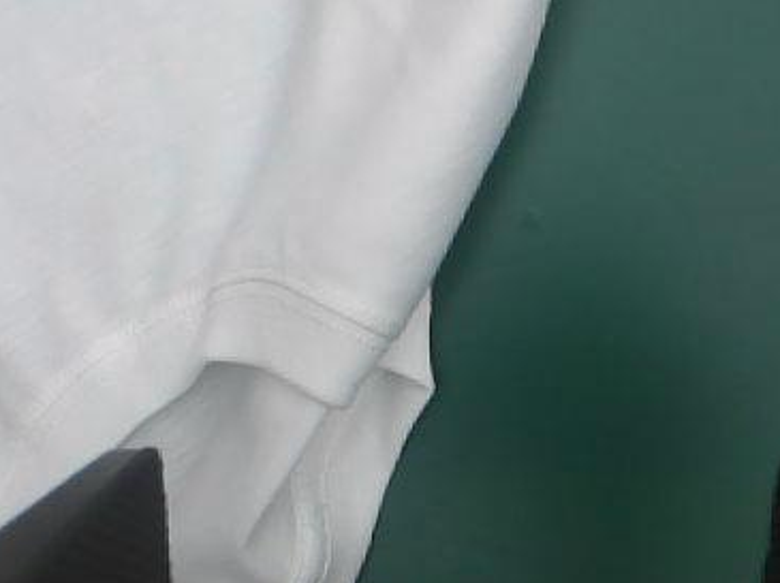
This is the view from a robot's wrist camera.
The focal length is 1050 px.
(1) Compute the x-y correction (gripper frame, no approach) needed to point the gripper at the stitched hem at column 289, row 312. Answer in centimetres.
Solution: 4.4 cm to the left; 3.4 cm down.
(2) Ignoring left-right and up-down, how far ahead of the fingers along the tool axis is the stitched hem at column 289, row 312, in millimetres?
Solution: Approximately 138 mm.
